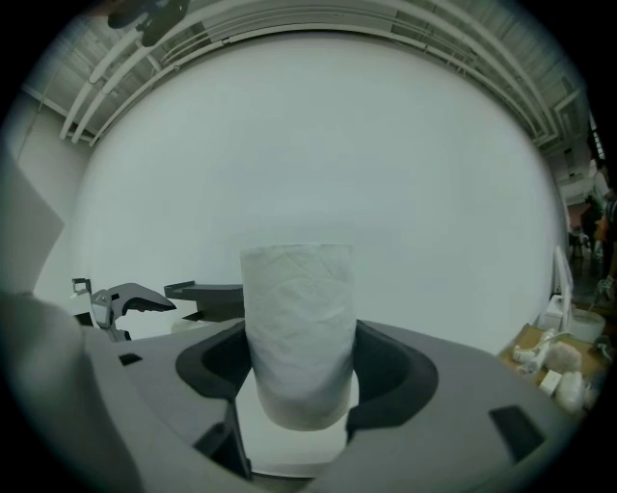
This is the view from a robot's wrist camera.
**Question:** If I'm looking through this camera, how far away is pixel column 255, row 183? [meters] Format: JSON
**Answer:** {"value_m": 0.291}

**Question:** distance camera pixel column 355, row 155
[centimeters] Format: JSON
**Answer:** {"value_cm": 29.0}

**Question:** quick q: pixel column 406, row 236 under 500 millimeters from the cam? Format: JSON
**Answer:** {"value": true}

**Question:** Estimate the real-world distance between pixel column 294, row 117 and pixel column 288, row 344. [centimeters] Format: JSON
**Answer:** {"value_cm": 45.0}

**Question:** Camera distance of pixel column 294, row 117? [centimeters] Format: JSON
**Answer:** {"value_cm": 30.1}

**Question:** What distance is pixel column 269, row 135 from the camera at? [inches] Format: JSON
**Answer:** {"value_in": 11.7}

